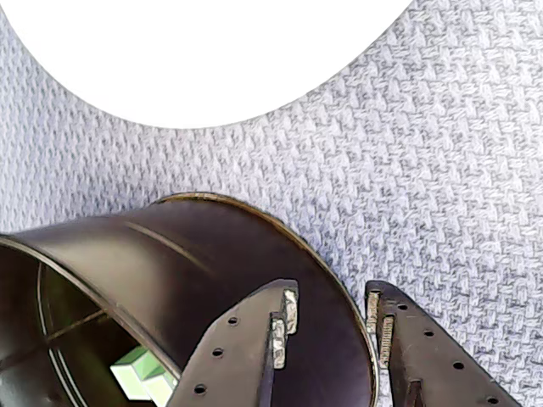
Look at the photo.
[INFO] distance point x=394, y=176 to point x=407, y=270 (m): 0.040
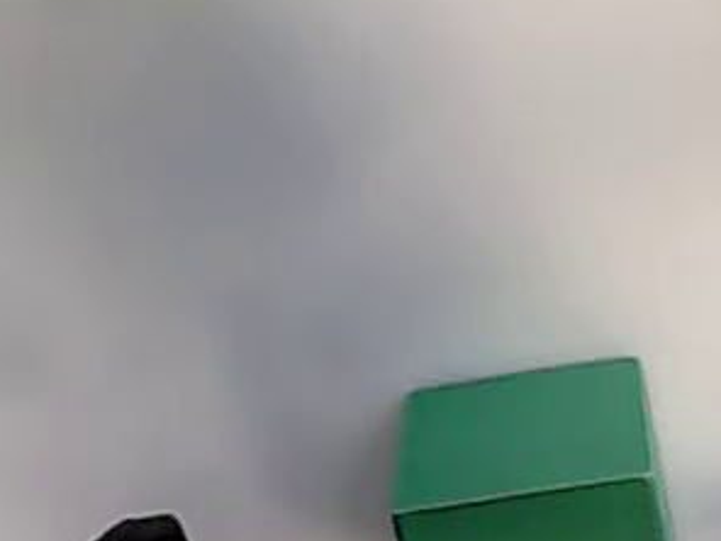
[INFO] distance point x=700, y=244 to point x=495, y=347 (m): 0.022
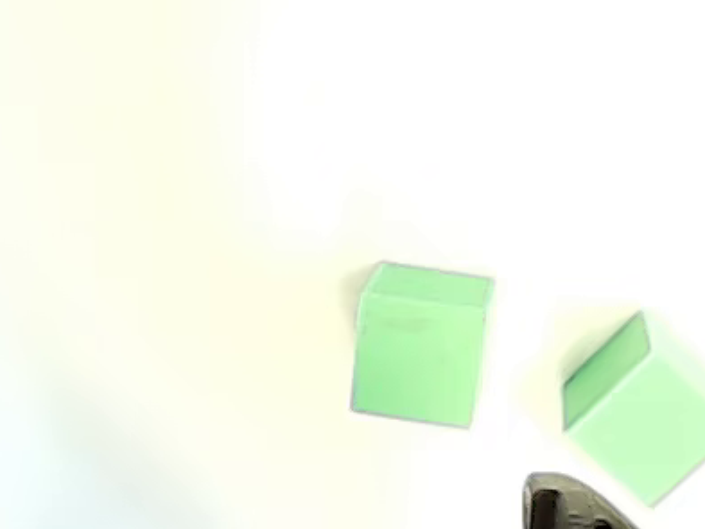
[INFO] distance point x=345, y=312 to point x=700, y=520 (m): 0.086
